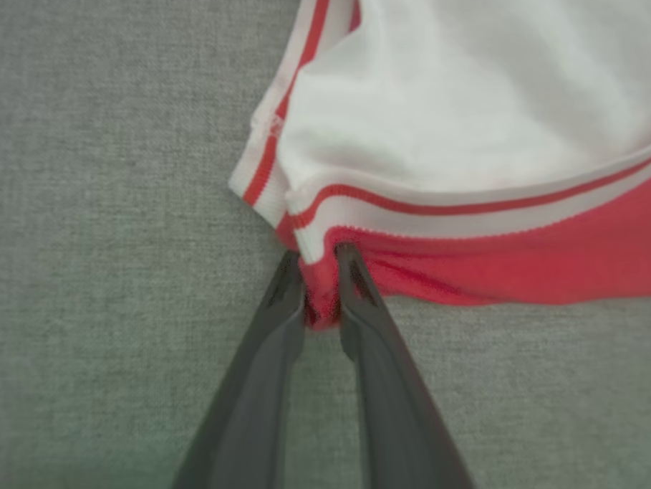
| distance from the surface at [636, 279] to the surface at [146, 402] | 14.7 cm. |
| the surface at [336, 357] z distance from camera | 9.2 cm. |
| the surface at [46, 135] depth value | 8.4 cm. |
